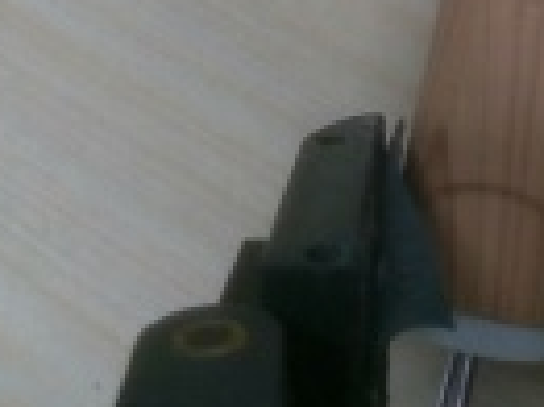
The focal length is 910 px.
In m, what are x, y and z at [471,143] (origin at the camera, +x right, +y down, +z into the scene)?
(0.020, -0.006, 0.089)

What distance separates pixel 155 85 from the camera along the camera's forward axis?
5.21 inches

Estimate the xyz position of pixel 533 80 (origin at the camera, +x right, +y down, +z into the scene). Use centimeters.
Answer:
(2.6, -1.2, 8.6)

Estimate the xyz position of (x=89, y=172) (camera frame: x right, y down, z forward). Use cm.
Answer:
(-2.6, -0.5, 13.9)

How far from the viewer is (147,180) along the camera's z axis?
0.136 meters

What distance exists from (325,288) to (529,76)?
31 mm

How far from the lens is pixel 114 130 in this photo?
13.6cm

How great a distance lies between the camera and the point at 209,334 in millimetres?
72

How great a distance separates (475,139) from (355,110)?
0.037 meters

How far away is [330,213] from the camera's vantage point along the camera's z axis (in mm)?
80

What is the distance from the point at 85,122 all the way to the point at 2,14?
0.064ft

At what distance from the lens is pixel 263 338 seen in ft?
0.231

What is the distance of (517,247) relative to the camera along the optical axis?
9.0 cm

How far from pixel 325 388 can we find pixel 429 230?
24 mm

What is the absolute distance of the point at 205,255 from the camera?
0.136 m

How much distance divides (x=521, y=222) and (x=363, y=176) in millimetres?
17

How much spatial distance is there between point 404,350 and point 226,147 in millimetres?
38

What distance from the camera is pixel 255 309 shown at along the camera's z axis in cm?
7.5
